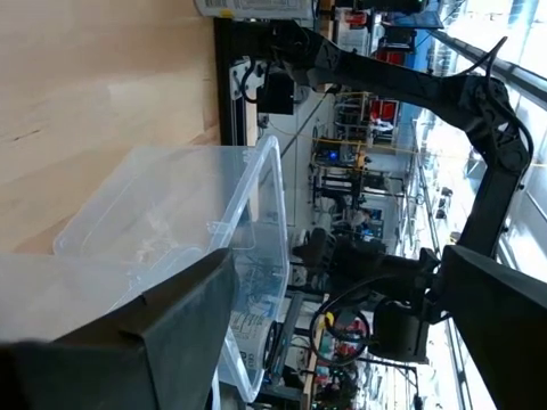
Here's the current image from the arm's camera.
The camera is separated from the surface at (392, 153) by 194.0 inches.
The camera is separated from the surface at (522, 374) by 2.8 inches.
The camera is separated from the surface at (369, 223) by 201.1 inches.
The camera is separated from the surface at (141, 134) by 16.0 inches.
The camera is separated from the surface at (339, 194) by 202.8 inches.
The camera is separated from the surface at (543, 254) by 131.9 inches.
